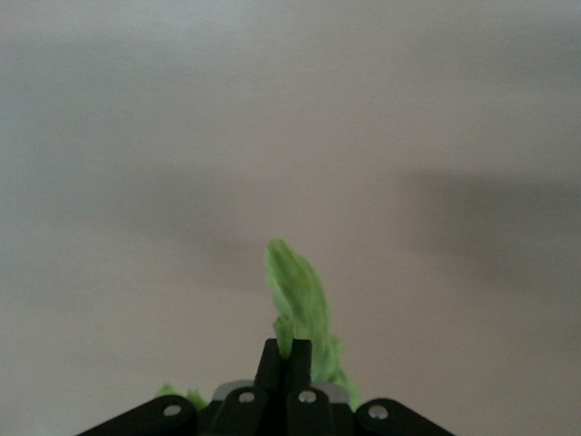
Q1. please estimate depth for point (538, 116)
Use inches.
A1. approximately 11.1 inches

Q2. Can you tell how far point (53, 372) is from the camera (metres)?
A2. approximately 0.477 metres

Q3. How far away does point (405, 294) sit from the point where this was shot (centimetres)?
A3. approximately 35.6 centimetres

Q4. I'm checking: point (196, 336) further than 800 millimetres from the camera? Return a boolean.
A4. false

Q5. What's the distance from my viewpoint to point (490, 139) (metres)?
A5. approximately 0.294 metres

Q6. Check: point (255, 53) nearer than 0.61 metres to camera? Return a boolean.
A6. true

